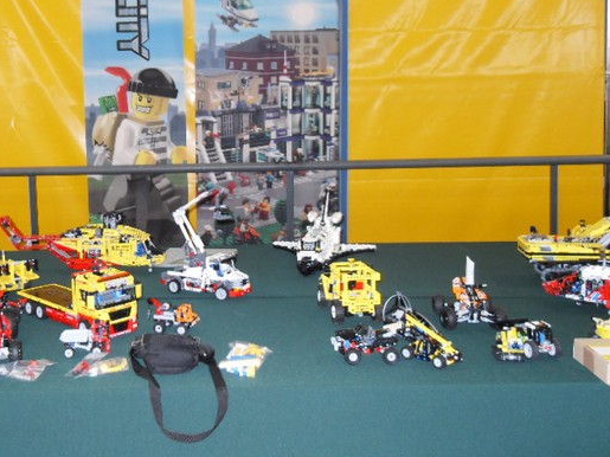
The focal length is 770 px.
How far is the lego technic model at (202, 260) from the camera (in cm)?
246.3
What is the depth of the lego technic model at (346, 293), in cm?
213.2
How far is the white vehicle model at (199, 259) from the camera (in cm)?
246.3
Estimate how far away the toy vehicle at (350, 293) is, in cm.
213.2
